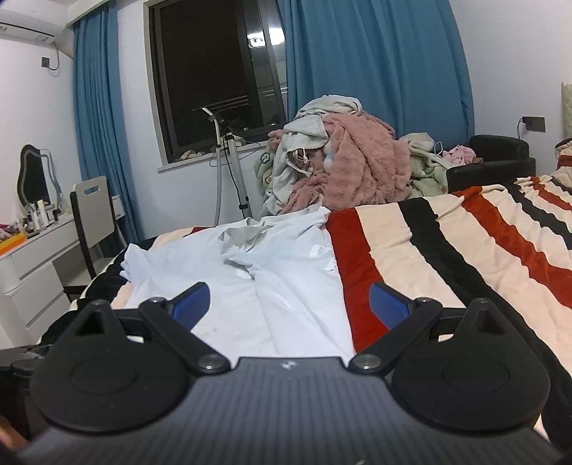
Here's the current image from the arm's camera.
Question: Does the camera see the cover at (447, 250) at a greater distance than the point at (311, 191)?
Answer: no

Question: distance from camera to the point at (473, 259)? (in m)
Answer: 0.431 m or so.

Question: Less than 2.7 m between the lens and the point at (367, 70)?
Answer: yes

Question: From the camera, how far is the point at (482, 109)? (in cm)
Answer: Estimated at 144.6 cm.

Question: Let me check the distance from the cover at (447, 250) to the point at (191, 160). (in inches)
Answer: Best guess: 68.0 in.

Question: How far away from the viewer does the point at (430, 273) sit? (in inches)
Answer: Roughly 17.3 in from the viewpoint.

